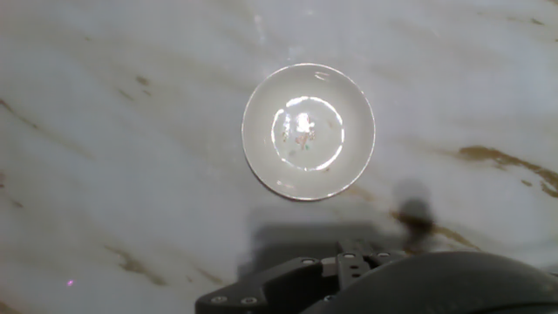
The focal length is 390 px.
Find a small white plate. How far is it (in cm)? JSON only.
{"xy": [309, 132], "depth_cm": 31.4}
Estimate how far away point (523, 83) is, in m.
0.317
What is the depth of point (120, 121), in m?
0.315
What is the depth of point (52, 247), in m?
0.311
